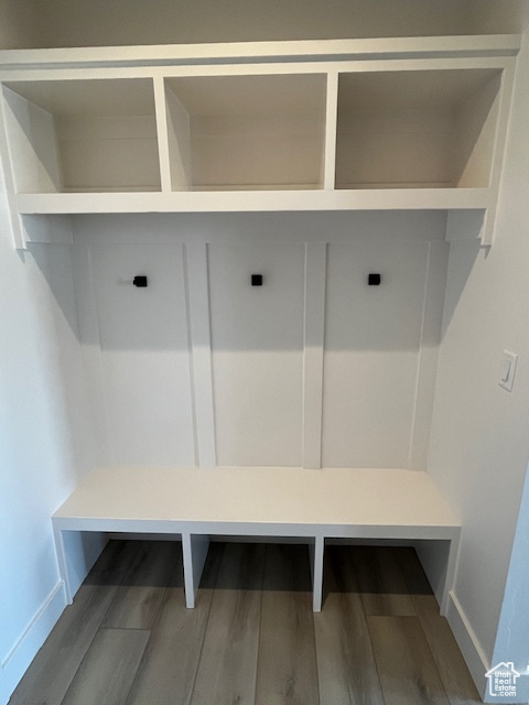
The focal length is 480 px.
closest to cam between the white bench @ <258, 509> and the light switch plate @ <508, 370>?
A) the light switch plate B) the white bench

A

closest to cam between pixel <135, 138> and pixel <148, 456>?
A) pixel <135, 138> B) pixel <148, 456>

A

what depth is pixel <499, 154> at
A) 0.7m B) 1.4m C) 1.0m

B

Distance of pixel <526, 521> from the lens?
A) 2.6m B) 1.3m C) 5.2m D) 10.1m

B

